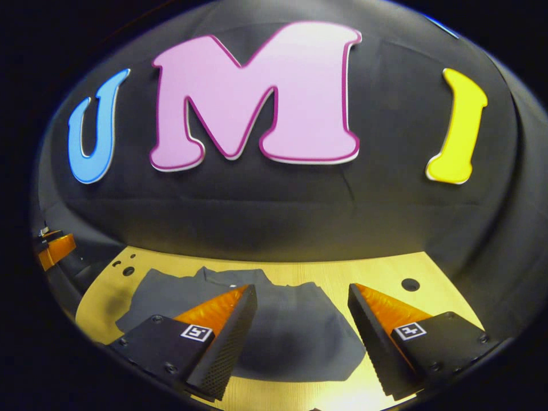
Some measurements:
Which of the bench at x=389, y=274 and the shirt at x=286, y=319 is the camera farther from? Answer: bench
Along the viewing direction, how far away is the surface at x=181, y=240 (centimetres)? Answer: 44.4
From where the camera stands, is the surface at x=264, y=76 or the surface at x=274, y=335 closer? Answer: surface at x=264, y=76
